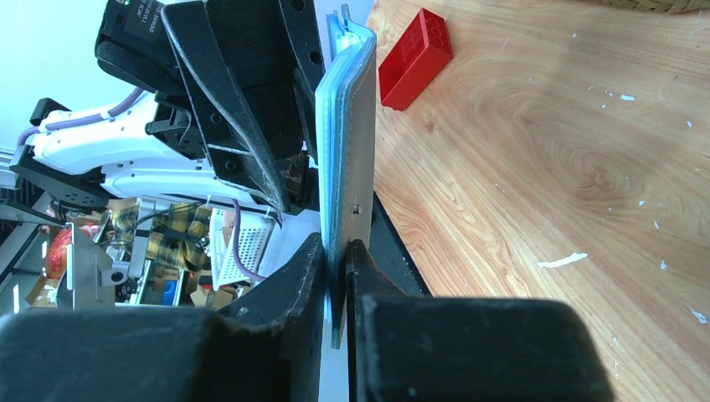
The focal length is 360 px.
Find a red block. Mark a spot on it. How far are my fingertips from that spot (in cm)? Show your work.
Where the fingertips would meet: pixel (336, 242), depth ≈ 14.9 cm
Red block: pixel (420, 54), depth ≈ 38.0 cm
Forward = object depth - fingertip depth = 38.0 - 14.9 = 23.1 cm
Right of the fingertips ≈ 8.0 cm
Down from the fingertips ≈ -17.1 cm
Distance = √(forward² + right² + down²) = √(23.1² + 8.0² + (-17.1)²) = 29.8 cm
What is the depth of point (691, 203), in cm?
17.7
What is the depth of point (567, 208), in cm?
23.4
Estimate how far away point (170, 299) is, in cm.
418.5
